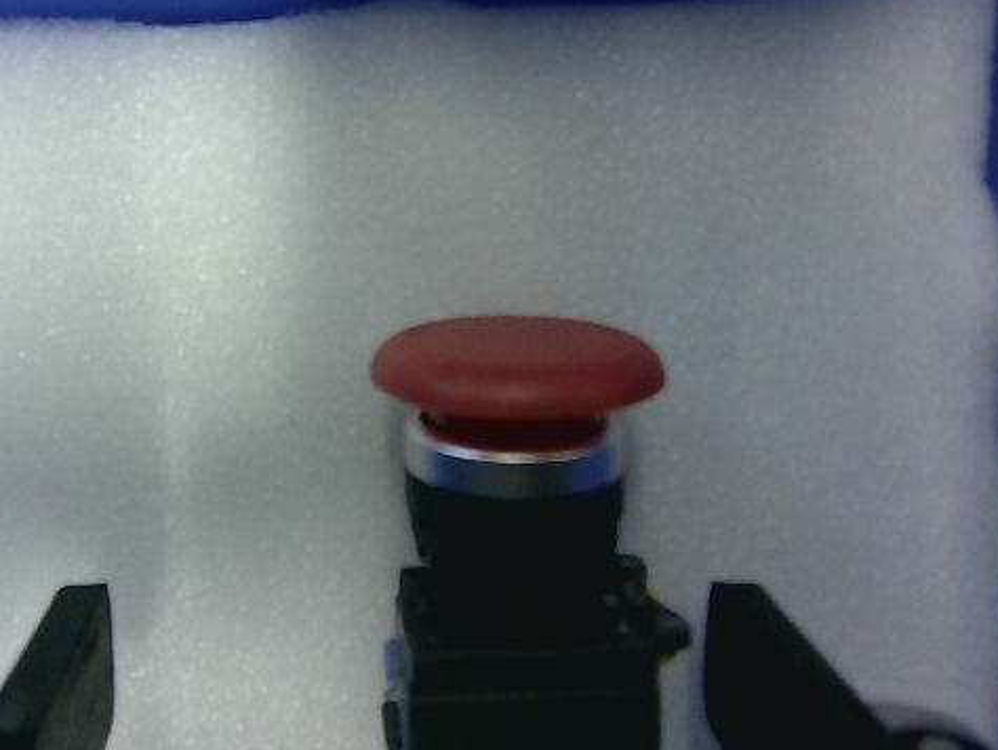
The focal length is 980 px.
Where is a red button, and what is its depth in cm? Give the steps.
Position in the image: (485, 373)
Opposite edges: (373, 381), (664, 381)
Size in the image = 664 - 373 = 291 px
Real size ~ 4.8 cm
Depth = focal length * real size / size in the image = 980 * 4.8 / 291 = 16.2 cm
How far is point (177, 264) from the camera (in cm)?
17.7
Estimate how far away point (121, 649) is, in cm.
18.3
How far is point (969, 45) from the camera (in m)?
0.169
